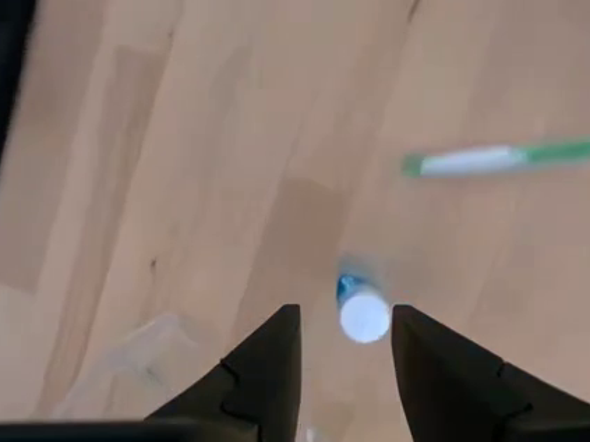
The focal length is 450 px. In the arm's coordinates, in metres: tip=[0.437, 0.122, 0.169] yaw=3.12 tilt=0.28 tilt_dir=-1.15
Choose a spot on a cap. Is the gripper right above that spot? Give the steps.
Cap: pixel (363, 314)
Spot straight below the gripper: (361, 247)
Offset right in the picture: about 0.002 m
Offset up in the picture: about -0.021 m
Picture right, in the arm's axes = (cos(yaw), sin(yaw)) = (cos(3.12), sin(3.12)) = (-1.000, 0.022)
Picture up, in the arm's axes = (-sin(yaw), cos(yaw)) = (-0.022, -1.000)
Move = offset right * picture right + offset up * picture up = 0.002 * (-1.000, 0.022) + (-0.021) * (-0.022, -1.000) = (-0.002, 0.021) m
Goal = tip + move = (0.437, 0.122) + (-0.002, 0.021) = (0.435, 0.143) m
Length of the move = sqrt((-0.002)^2 + 0.021^2) = 0.021 m
Lined up (within 0.02 m)? 0.021 >= 0.02, so no
